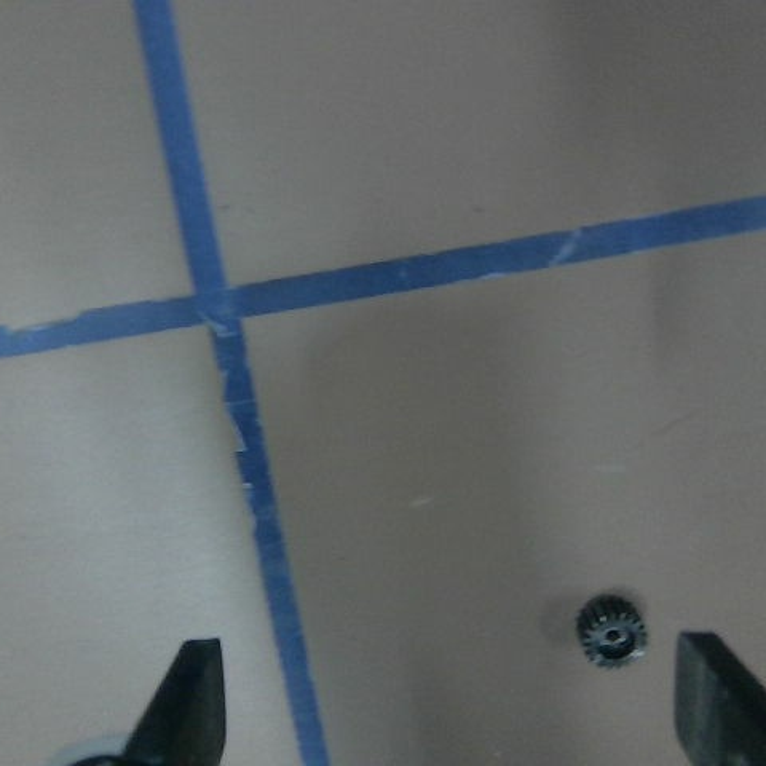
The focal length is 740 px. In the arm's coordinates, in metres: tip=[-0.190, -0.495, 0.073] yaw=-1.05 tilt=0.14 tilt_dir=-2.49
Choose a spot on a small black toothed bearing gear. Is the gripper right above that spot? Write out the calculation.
Small black toothed bearing gear: at (612, 629)
Going straight down, the gripper lands at: (422, 499)
Error right in the picture ≈ 0.064 m
Error up in the picture ≈ -0.048 m
Picture right, in the arm's axes = (cos(yaw), sin(yaw)) = (cos(-1.05), sin(-1.05)) = (0.498, -0.867)
Picture up, in the arm's axes = (-sin(yaw), cos(yaw)) = (0.867, 0.498)
Move = error right × picture right + error up × picture up = 0.064 × (0.498, -0.867) + (-0.048) × (0.867, 0.498) = (-0.010, -0.079) m
Goal = tip + move = (-0.190, -0.495) + (-0.010, -0.079) = (-0.200, -0.574) m
Length of the move = √((-0.010)² + (-0.079)²) = 0.080 m
Lined up (within 0.02 m)? 0.080 ≥ 0.02, so no
